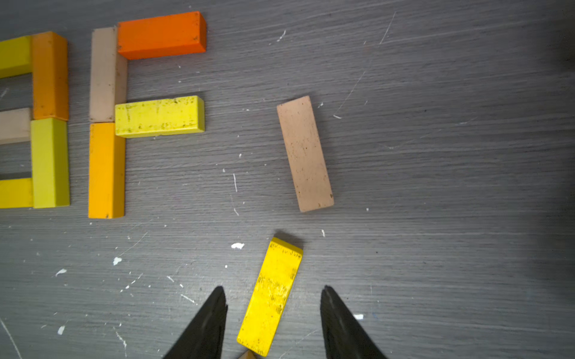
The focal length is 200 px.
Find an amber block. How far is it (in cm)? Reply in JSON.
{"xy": [106, 171], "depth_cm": 20.7}
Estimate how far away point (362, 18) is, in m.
0.179
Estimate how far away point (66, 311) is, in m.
0.233
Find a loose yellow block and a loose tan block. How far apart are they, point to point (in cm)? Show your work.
Loose yellow block: at (282, 264), depth ≈ 17.4 cm
Loose tan block: at (305, 154), depth ≈ 17.1 cm
Difference in the image plane ≈ 9.1 cm
Depth difference = 17.4 - 17.1 = 0.3 cm
Total distance = sqrt(difference in the image plane^2 + depth difference^2) = sqrt(9.1^2 + 0.3^2) = 9.1 cm
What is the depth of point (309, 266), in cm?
18.3
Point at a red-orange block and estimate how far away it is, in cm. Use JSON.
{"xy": [162, 34], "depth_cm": 19.8}
